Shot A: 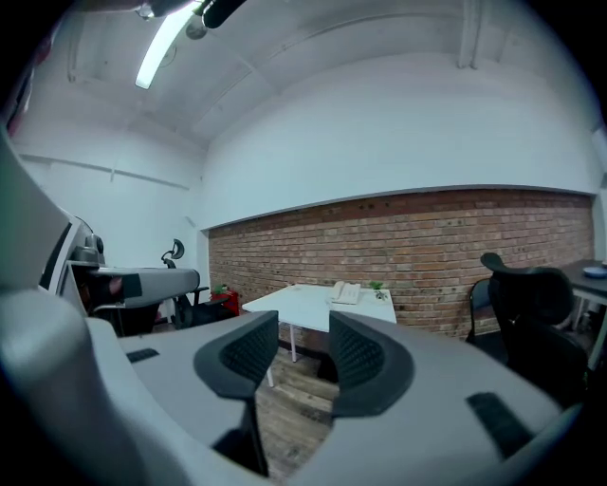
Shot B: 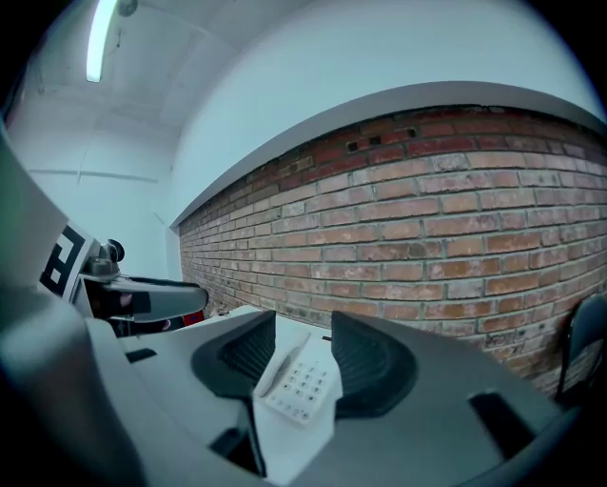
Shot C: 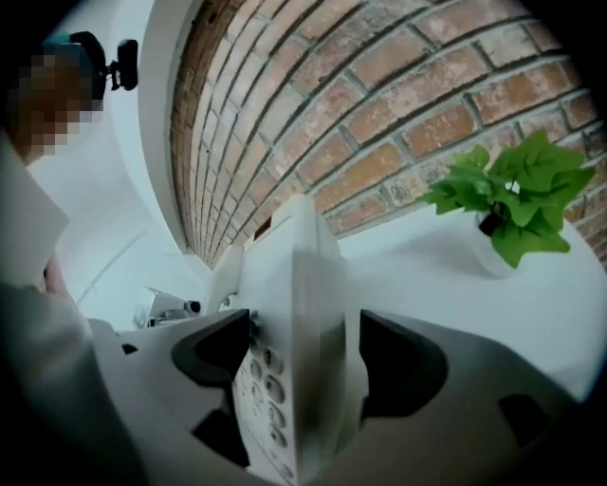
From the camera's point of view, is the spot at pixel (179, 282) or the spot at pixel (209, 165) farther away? the spot at pixel (179, 282)
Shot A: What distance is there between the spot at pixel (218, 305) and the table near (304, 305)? 81.9 centimeters
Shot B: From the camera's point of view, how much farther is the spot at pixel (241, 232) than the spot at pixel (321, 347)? 43.3 centimeters
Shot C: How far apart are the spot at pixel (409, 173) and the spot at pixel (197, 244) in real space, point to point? 158.9 centimeters
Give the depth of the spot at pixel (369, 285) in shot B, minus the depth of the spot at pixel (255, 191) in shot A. -99.2 centimeters
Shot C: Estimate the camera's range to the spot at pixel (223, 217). 55.6 centimeters
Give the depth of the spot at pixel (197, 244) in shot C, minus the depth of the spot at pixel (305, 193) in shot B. 71.4 centimeters
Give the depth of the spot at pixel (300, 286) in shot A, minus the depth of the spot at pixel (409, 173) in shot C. 100.9 centimeters
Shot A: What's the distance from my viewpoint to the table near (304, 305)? 76.5 centimeters
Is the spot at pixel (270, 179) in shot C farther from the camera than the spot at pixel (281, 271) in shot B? no
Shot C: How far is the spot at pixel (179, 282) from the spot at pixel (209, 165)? 210.3 centimeters
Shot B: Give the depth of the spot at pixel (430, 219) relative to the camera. 30.1 centimeters
